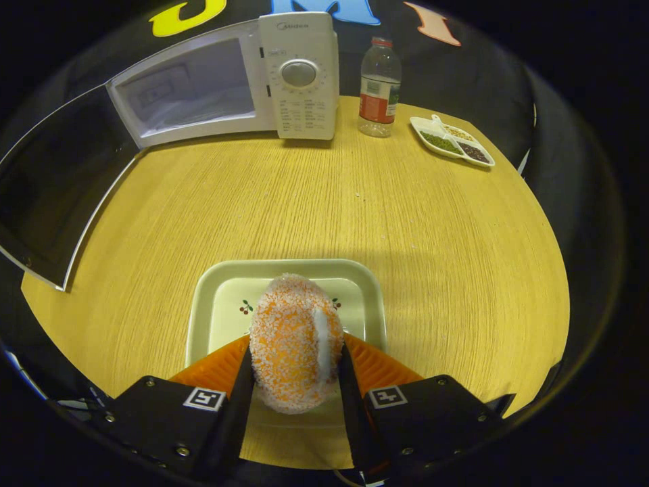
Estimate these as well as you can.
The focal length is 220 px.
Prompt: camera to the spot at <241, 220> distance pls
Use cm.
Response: From the lens, the spot at <241, 220> is about 21.3 cm away.

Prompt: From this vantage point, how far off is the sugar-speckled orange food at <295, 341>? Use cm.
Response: The depth of the sugar-speckled orange food at <295, 341> is 10.6 cm.

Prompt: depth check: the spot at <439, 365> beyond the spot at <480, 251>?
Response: No

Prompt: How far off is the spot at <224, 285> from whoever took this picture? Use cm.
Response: In camera coordinates, the spot at <224, 285> has a depth of 17.2 cm.

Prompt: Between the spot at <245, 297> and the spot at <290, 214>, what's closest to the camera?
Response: Comparing the spot at <245, 297> with the spot at <290, 214>, the nearer to the camera is the spot at <245, 297>.

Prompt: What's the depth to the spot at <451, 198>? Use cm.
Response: The range from the camera to the spot at <451, 198> is 24.1 cm.

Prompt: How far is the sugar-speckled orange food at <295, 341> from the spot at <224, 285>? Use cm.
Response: In the real scene, the sugar-speckled orange food at <295, 341> and the spot at <224, 285> are separated by 10.1 cm, point to point.

